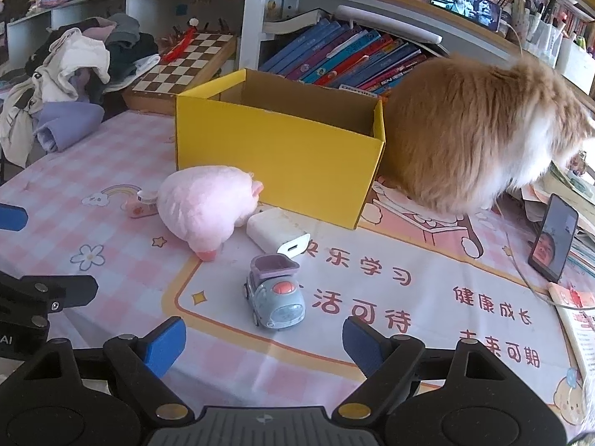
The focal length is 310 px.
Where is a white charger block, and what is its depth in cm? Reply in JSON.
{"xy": [271, 228], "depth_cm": 30.2}
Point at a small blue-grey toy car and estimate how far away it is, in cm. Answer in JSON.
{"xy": [273, 296], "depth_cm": 23.0}
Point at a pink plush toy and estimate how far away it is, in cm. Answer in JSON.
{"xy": [202, 202], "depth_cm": 26.2}
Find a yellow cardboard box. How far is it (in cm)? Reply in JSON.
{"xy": [311, 142], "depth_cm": 30.2}
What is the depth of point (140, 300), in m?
0.254
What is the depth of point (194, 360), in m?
0.222
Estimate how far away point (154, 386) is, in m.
0.065
